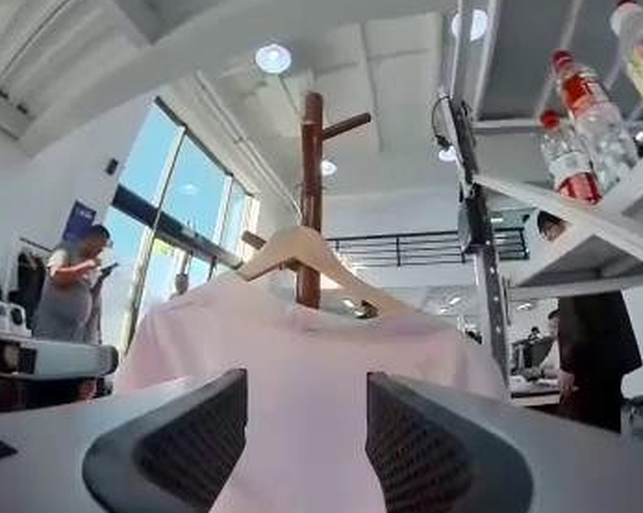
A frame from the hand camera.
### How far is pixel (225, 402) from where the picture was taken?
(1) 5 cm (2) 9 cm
(2)

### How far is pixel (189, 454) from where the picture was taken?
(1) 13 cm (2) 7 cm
(2)

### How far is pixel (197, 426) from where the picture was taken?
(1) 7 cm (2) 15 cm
(1)

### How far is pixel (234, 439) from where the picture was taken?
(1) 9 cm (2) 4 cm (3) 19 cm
(1)

